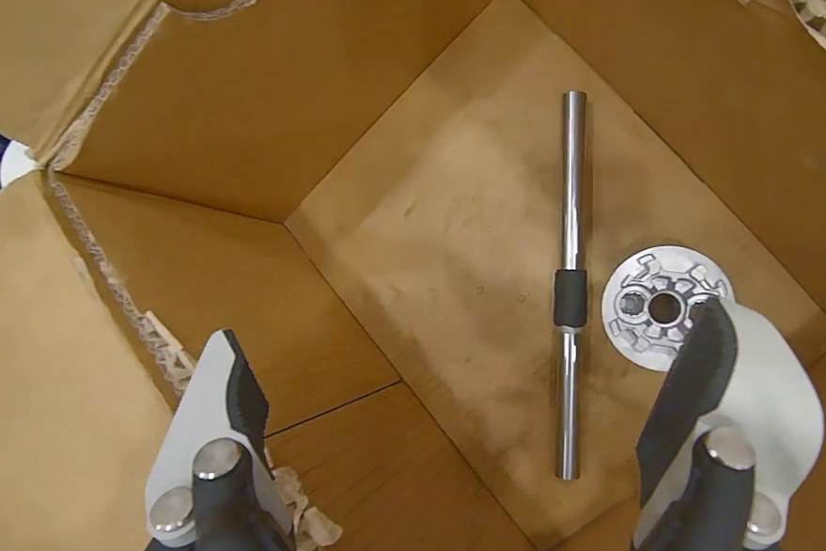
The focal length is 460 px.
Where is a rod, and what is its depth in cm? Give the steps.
Pixel: (568, 277)
Edge pixels: (570, 91), (570, 480)
Apparent size = 480 - 91 = 389 px
Real size: about 22.4 cm
Distance = focal length * real size / apparent size = 460 * 22.4 / 389 = 26.5 cm
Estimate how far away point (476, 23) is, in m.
0.28
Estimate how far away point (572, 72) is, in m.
0.27
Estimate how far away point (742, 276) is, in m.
0.25
